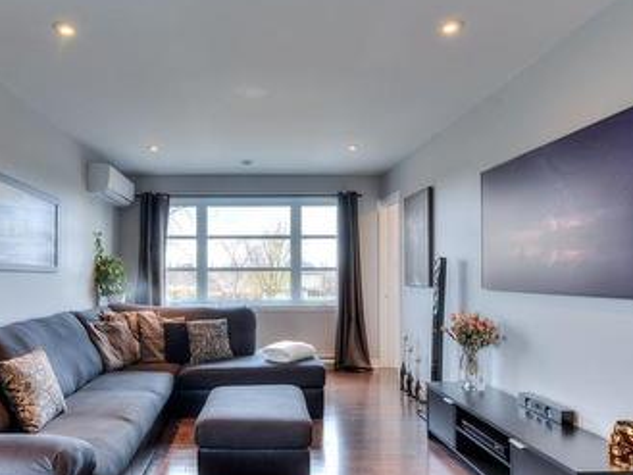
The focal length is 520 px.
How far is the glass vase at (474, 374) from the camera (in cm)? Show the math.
Edge pixels: (471, 351), (474, 392)
Actual size ≈ 27.9 cm
Apparent size = √((474 - 471)² + (392 - 351)²) = 41 px
Distance = focal length × actual size / apparent size = 520 × 27.9 / 41 = 353.9 cm
